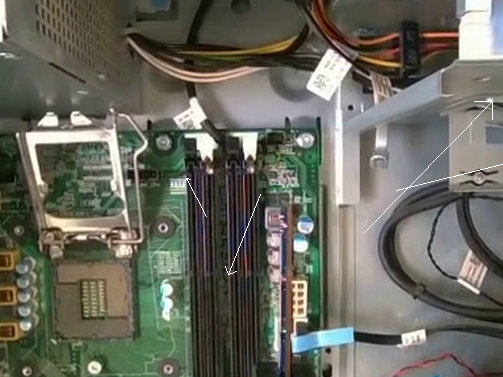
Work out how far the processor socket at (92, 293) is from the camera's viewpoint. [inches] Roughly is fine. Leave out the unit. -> 11
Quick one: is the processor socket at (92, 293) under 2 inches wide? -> yes
